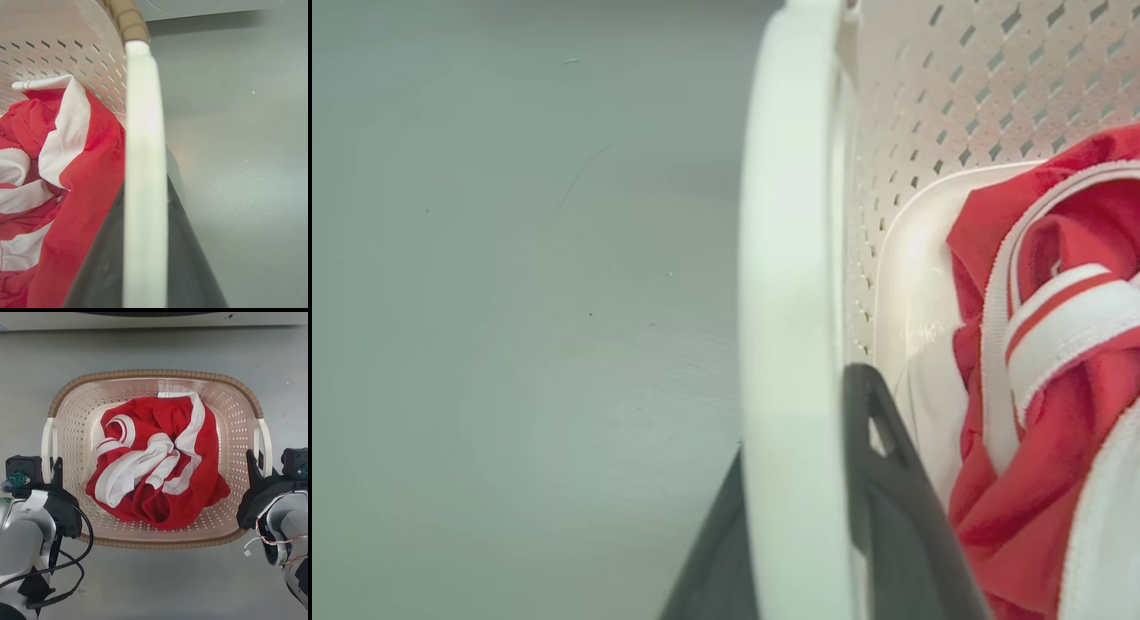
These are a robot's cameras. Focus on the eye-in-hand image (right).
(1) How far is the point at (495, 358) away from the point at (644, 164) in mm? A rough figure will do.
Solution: 100
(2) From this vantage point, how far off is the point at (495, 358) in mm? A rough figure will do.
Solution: 247
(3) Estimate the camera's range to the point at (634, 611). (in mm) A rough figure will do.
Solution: 222
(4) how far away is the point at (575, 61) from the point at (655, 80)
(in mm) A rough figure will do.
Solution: 35
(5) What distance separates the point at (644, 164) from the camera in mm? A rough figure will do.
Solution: 253
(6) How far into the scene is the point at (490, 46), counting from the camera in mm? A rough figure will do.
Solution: 270
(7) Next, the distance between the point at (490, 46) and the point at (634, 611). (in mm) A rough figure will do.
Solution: 243
